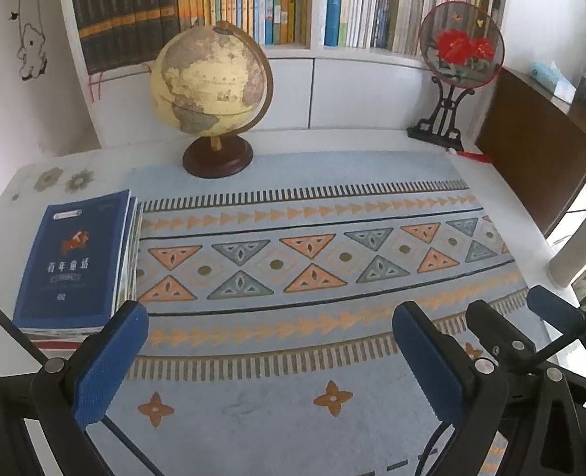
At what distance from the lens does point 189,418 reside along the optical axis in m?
0.265

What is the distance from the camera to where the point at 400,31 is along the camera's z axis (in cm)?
51.3

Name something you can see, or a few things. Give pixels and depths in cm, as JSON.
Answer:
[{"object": "globe", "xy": [211, 82], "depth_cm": 35.0}, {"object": "stand", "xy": [462, 43], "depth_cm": 45.0}, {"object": "patterned mat", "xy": [310, 262], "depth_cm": 41.1}]

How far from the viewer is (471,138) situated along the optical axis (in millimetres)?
717

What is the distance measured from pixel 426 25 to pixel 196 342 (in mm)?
714

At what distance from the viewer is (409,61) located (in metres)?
0.535

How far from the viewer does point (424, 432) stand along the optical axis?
263 mm

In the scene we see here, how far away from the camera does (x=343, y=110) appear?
62.3 centimetres

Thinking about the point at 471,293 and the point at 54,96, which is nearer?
the point at 471,293

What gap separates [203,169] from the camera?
50.9 centimetres

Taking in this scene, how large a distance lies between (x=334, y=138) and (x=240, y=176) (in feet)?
0.791

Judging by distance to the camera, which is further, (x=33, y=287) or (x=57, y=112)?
(x=57, y=112)

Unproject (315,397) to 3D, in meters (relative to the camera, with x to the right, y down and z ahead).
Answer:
(0.028, 0.180, 0.294)

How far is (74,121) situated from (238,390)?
259.2 cm

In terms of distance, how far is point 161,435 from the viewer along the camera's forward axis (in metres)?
0.246

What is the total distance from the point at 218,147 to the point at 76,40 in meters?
0.401

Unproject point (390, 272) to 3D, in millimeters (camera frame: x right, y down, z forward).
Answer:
(141, 52, 407)

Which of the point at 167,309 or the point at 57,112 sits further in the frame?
the point at 57,112
